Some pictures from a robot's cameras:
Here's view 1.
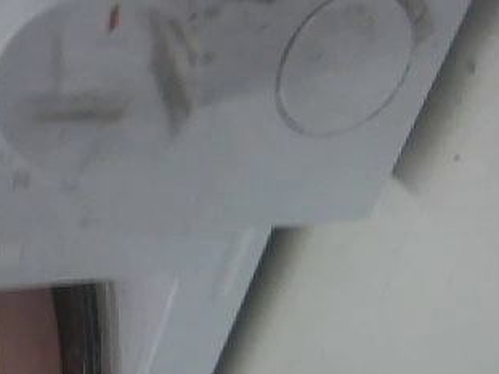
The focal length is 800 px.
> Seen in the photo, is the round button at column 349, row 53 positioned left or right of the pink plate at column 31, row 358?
right
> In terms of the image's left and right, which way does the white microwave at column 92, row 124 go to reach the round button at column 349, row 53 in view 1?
right
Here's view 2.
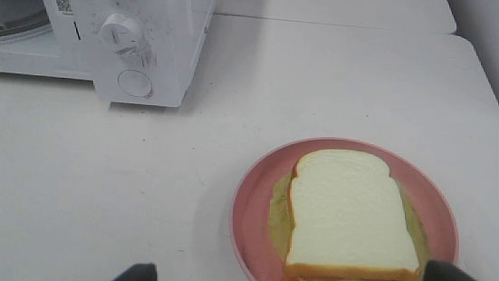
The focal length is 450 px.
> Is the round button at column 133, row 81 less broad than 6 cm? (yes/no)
yes
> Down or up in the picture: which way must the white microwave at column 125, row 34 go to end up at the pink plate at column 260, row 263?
down
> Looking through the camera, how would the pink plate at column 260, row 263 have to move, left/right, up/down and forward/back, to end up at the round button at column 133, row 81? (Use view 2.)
left: 14.3 cm / up: 18.1 cm / forward: 8.3 cm
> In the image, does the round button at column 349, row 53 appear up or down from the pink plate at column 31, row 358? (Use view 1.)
up
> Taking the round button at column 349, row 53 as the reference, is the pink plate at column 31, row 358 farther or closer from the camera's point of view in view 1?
farther
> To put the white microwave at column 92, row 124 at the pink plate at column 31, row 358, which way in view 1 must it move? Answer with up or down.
down
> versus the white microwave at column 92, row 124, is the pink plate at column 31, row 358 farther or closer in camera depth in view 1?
farther
